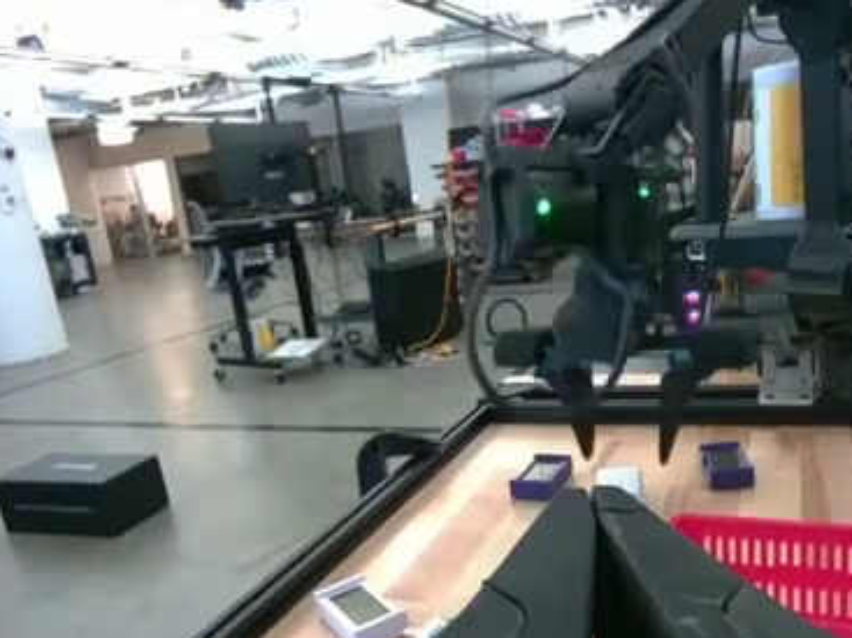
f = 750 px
how about the white charger block at pixel (x=367, y=622), up or down from the gripper axis in the gripper cam?
=> down
Advance the TCP 0.43 m along its approach direction: would it remain short of the white charger block at pixel (x=367, y=622)?
=> no
does the gripper need to shift right to line up with the white charger block at pixel (x=367, y=622)
=> no
